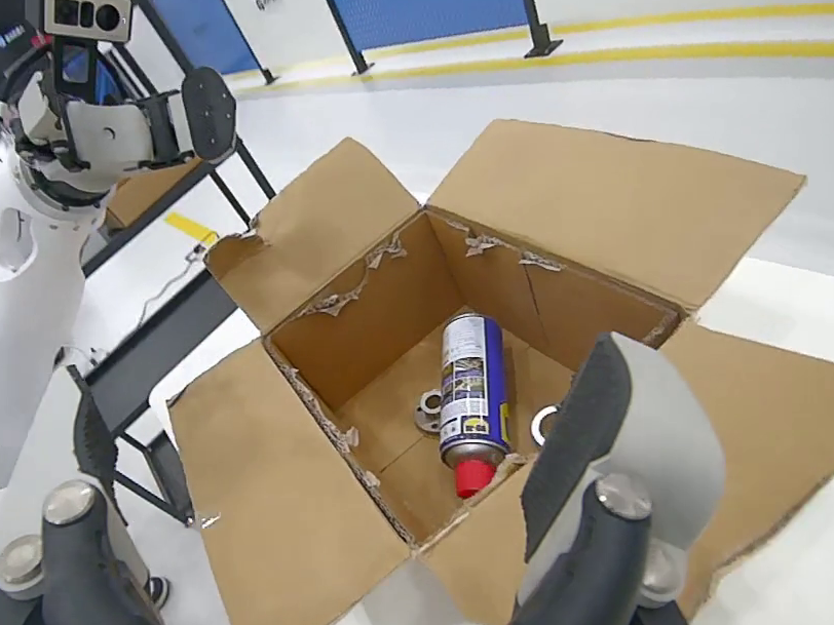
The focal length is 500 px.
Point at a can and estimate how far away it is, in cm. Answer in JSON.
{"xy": [472, 400], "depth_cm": 46.9}
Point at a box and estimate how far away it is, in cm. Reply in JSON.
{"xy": [529, 205], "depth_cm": 45.7}
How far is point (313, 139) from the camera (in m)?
2.939
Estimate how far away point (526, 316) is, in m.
0.523
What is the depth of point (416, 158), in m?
2.258
